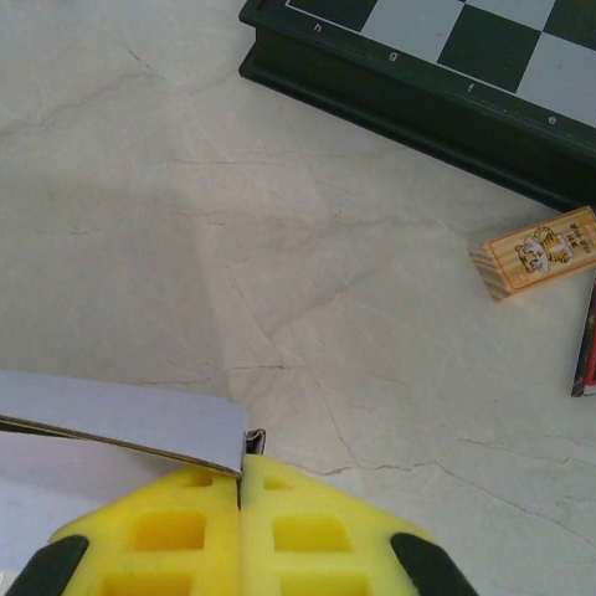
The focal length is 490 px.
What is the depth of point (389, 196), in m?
0.260
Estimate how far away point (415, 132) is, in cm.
26.0
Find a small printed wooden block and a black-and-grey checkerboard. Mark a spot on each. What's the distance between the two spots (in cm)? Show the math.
Small printed wooden block: pixel (565, 245), depth ≈ 23.5 cm
Black-and-grey checkerboard: pixel (560, 55), depth ≈ 23.3 cm
Offset in the image plane ≈ 9.1 cm
Depth offset = 23.5 − 23.3 = 0.2 cm
Straight-line distance = √(offset in the image plane² + depth offset²) = √(9.1² + 0.2²) = 9.1 cm
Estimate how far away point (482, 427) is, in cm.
22.8
